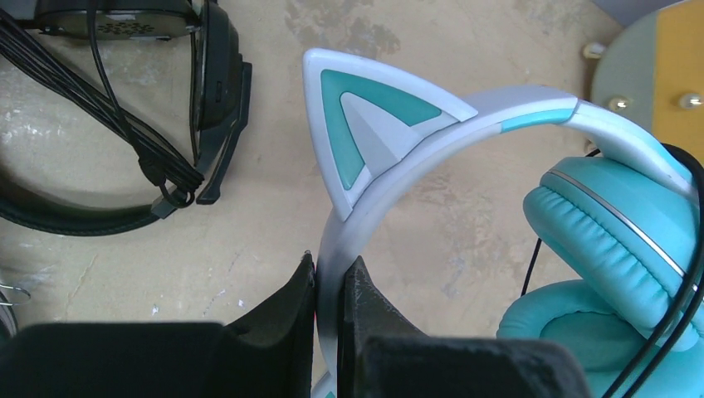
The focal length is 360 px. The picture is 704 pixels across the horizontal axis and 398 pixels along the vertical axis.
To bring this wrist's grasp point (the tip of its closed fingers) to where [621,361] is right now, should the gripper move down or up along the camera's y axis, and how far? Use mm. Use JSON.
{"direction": "down", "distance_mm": 41}

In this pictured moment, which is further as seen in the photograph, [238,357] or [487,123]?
[487,123]

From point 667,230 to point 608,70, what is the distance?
51.7 centimetres

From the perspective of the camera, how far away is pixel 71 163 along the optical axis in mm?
258

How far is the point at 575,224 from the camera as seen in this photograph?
131 mm

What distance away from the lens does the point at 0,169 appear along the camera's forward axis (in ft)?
0.79

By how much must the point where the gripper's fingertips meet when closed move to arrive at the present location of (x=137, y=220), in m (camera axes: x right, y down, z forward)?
(-0.150, -0.012, 0.105)

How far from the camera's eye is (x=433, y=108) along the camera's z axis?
0.10m

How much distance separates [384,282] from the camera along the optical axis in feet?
1.38

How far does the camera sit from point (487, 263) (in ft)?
1.66

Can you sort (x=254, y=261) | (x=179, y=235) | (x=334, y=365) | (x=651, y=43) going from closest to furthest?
1. (x=334, y=365)
2. (x=179, y=235)
3. (x=254, y=261)
4. (x=651, y=43)

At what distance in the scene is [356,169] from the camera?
0.354 ft

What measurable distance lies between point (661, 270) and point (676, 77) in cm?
48.6

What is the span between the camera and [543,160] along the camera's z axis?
0.54 m

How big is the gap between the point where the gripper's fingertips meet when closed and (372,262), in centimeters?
26.2

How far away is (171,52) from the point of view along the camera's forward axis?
27.9cm

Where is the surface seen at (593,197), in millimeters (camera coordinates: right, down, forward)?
(82, -2, 124)

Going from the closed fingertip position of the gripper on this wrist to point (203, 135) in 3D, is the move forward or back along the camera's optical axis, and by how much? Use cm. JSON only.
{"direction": "forward", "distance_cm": 11.1}

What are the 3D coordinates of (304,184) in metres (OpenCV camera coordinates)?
(-0.052, -0.017, 0.351)

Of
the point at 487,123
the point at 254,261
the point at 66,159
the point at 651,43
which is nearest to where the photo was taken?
the point at 487,123

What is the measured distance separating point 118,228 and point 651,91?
0.63 m

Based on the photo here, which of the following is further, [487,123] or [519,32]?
[519,32]

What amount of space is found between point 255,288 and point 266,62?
0.21m

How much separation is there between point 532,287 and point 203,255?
496 mm

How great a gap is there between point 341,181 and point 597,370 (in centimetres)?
13.5

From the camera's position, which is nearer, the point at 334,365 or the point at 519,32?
the point at 334,365

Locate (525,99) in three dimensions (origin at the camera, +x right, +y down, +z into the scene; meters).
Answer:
(0.048, -0.030, 0.102)
